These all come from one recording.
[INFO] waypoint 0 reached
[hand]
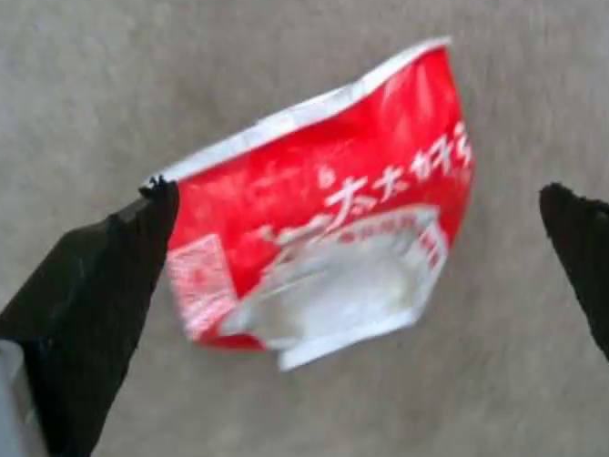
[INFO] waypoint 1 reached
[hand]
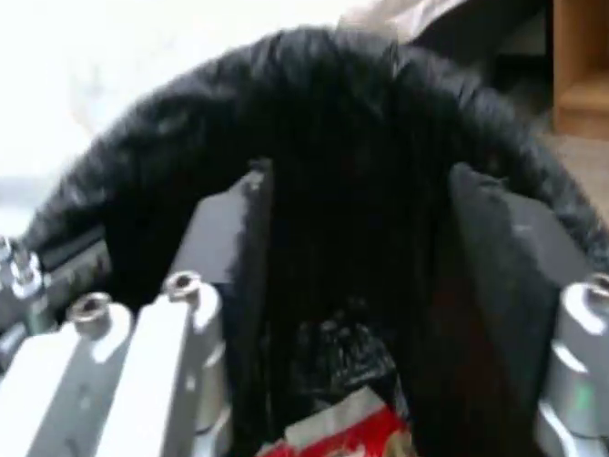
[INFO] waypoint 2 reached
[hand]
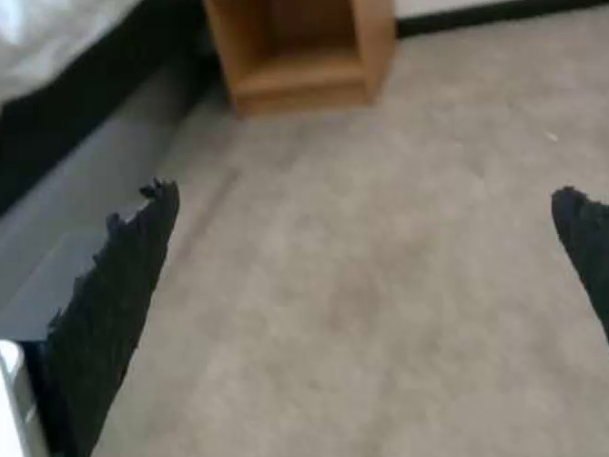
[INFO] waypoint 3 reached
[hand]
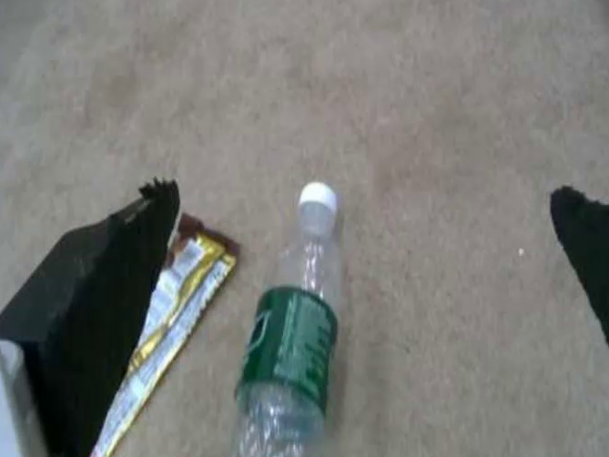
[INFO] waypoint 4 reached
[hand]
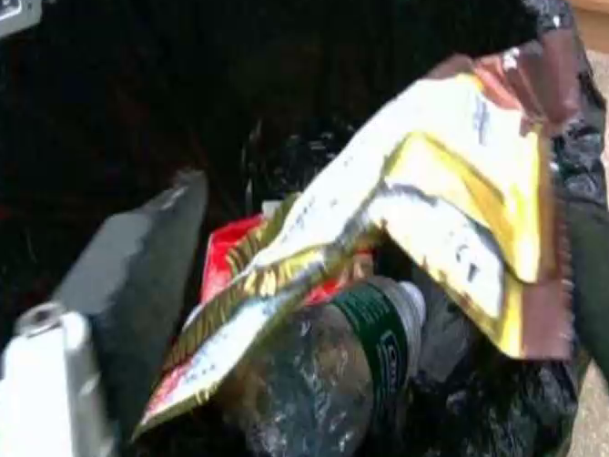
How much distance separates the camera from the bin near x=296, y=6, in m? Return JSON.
{"answer_m": 0.267}
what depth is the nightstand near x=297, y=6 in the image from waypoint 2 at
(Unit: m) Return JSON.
{"answer_m": 1.334}
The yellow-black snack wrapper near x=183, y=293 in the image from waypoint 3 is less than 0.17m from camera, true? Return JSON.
{"answer": false}
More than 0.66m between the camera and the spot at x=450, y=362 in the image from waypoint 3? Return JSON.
{"answer": false}
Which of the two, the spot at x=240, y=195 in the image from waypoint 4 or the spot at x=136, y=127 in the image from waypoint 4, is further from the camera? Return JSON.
{"answer": "spot at x=240, y=195 in the image from waypoint 4"}
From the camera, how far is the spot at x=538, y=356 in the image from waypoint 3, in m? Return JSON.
{"answer_m": 0.290}
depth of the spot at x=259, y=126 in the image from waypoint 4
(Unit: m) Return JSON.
{"answer_m": 0.310}
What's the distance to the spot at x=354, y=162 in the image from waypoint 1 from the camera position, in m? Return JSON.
{"answer_m": 0.218}
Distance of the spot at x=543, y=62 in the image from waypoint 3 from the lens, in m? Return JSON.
{"answer_m": 0.408}
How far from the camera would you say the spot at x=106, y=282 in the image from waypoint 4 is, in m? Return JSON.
{"answer_m": 0.089}
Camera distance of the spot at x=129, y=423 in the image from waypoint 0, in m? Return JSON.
{"answer_m": 0.230}
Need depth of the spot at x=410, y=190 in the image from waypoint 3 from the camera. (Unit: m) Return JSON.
{"answer_m": 0.381}
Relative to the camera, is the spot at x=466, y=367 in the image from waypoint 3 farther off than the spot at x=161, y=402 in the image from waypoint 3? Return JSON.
{"answer": false}
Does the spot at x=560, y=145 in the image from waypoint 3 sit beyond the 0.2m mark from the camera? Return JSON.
{"answer": true}
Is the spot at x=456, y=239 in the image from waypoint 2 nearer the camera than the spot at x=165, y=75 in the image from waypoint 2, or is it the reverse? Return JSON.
{"answer": "spot at x=456, y=239 in the image from waypoint 2"}
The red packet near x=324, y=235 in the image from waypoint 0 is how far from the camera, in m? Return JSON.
{"answer_m": 0.209}
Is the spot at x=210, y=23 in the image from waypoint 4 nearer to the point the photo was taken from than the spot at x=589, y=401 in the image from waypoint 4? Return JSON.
{"answer": true}
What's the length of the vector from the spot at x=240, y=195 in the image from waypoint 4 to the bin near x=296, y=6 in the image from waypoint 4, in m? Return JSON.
{"answer_m": 0.109}
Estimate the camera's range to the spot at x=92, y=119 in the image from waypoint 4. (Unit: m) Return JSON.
{"answer_m": 0.244}
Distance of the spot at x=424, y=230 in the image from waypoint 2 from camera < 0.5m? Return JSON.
{"answer": false}
